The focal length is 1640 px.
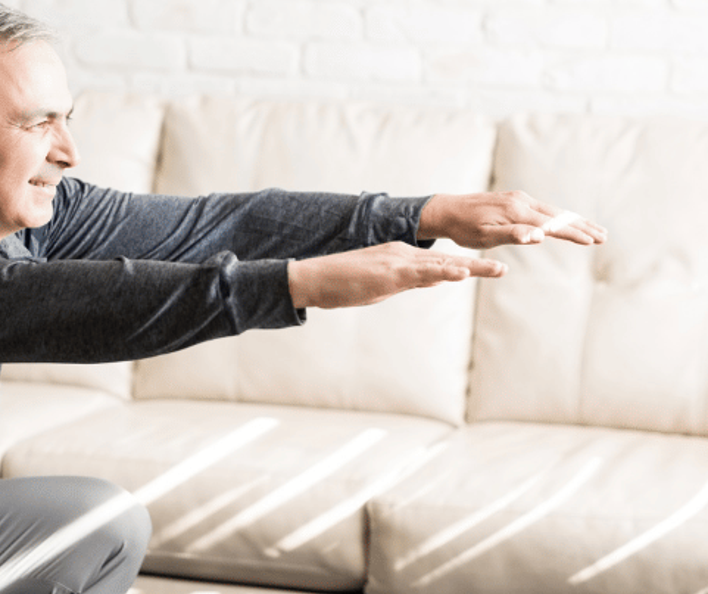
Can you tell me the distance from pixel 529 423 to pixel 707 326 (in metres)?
0.32

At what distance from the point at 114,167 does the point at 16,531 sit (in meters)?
1.14

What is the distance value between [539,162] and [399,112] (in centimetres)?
28

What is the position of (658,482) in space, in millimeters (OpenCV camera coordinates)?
(415, 253, 2247)

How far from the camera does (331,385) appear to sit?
8.87 ft

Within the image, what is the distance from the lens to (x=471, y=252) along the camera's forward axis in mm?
2739

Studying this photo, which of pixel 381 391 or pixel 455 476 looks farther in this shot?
pixel 381 391

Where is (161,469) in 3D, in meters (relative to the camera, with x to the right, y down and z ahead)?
(-0.27, 0.24, 2.32)

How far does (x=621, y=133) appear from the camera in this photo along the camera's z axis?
2747mm

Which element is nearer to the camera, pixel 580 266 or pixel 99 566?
pixel 99 566

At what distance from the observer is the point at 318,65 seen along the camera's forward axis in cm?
310

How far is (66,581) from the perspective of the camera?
6.11 ft

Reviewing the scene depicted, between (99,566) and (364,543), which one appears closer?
(99,566)

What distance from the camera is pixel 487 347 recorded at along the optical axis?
271 centimetres

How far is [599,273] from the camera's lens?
2681mm

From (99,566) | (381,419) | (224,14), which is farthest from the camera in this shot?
(224,14)

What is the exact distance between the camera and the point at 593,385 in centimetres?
264

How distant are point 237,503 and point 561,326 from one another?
2.22 feet

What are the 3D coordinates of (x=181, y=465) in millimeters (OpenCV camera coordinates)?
(-245, 239, 2325)

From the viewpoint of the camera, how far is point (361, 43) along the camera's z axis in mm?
3073

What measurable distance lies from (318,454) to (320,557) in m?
0.18

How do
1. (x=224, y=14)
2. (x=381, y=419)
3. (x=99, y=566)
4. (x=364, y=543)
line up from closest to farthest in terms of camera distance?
(x=99, y=566) → (x=364, y=543) → (x=381, y=419) → (x=224, y=14)

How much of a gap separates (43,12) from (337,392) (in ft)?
3.46
